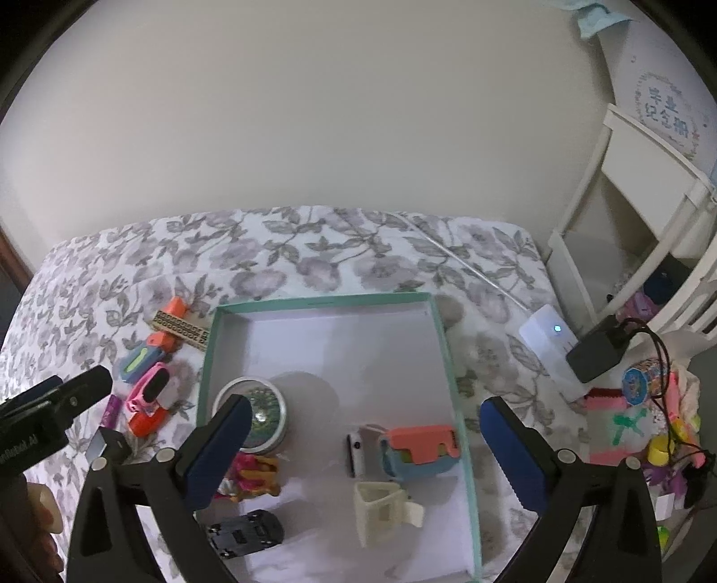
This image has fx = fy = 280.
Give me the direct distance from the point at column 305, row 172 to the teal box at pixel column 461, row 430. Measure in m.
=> 0.392 metres
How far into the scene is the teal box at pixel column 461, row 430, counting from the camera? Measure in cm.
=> 21.1 centimetres
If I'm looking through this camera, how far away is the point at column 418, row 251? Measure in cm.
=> 35.5 centimetres
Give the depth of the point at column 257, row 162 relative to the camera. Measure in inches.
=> 13.9 inches
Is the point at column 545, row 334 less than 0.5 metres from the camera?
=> yes
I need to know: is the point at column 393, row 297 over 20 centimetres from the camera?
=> yes
